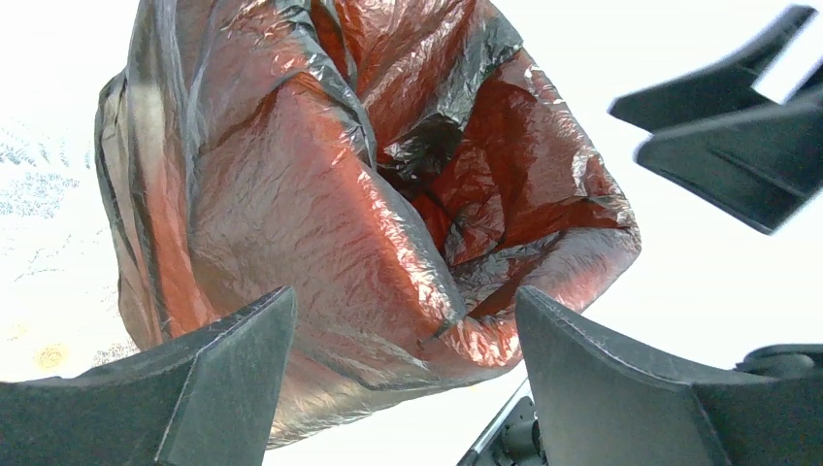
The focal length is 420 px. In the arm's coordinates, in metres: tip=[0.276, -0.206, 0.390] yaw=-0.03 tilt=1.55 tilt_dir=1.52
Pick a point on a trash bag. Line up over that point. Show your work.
Trash bag: at (349, 157)
Going straight down, the gripper lands at: (366, 318)
Offset right in the picture ~ -0.030 m
Offset up in the picture ~ 0.050 m
Picture right, in the arm's axes = (cos(yaw), sin(yaw)) = (cos(-0.03), sin(-0.03)) = (1.000, -0.030)
Picture up, in the arm's axes = (-sin(yaw), cos(yaw)) = (0.030, 1.000)
Move = offset right * picture right + offset up * picture up = -0.030 * (1.000, -0.030) + 0.050 * (0.030, 1.000) = (-0.028, 0.051) m
Goal = tip + move = (0.276, -0.206) + (-0.028, 0.051) = (0.248, -0.155) m
Distance to move = sqrt((-0.028)**2 + 0.051**2) = 0.058 m
Lined up before the move (within 0.02 m)? 0.058 >= 0.02, so no
